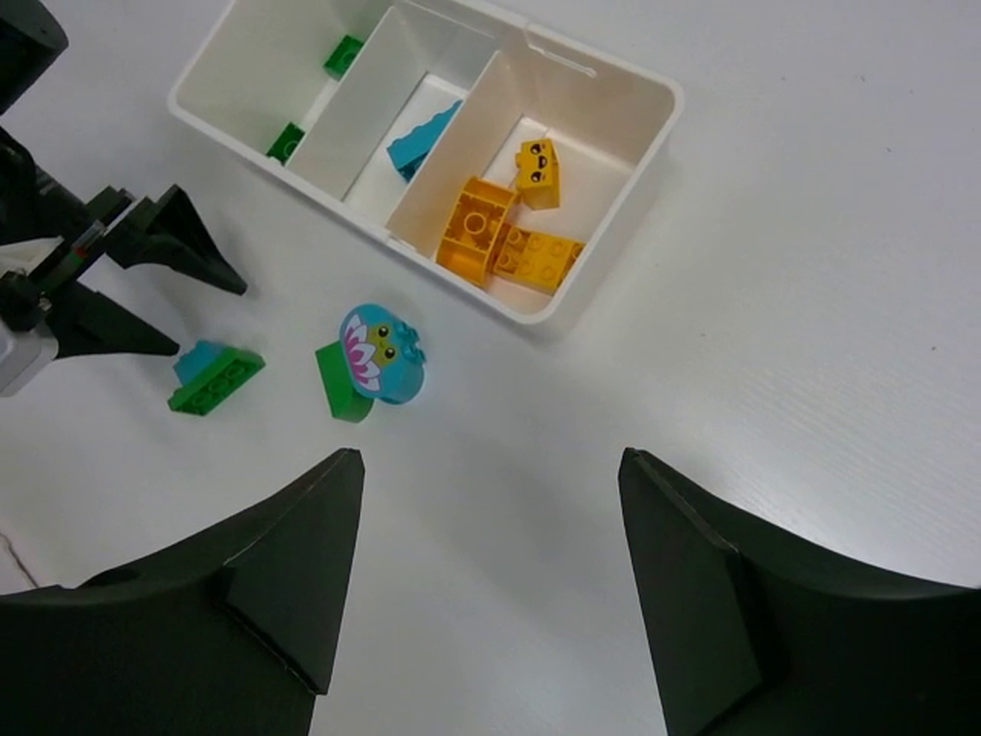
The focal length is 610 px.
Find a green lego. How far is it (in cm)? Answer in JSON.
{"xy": [233, 367], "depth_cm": 42.1}
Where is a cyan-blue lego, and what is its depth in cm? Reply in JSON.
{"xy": [383, 353], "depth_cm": 38.0}
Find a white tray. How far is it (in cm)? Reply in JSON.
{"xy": [526, 83], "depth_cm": 37.3}
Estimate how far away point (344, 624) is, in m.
0.386
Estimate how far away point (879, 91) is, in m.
0.357
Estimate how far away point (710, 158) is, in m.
0.378
